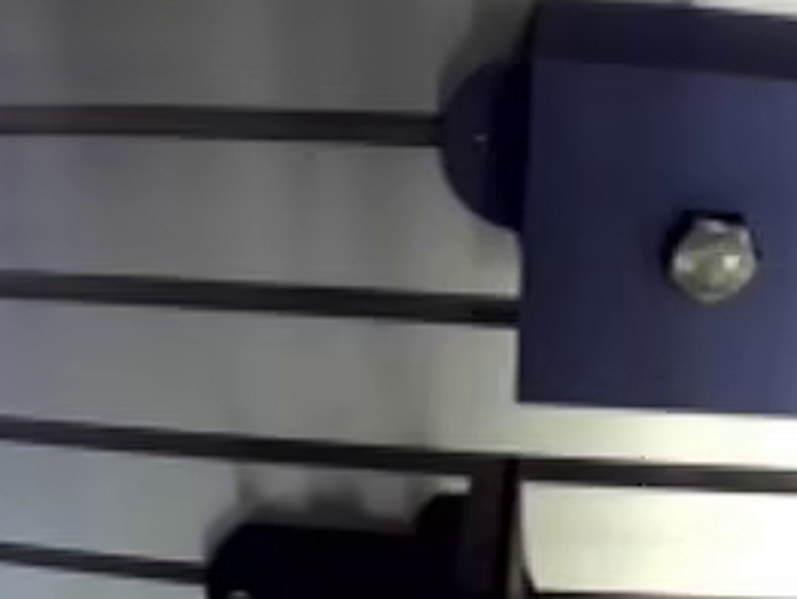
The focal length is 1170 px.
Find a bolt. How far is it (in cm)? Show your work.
Pixel: (713, 256)
Edge pixels: (667, 259), (758, 259)
Apparent size = 758 - 667 = 91 px
True size ~ 1.8 cm
Depth = focal length * true size / apparent size = 1170 * 1.8 / 91 = 23.1 cm
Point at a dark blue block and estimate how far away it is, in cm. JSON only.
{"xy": [707, 110], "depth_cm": 21.8}
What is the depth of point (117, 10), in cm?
27.5
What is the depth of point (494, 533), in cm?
14.4
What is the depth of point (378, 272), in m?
0.310
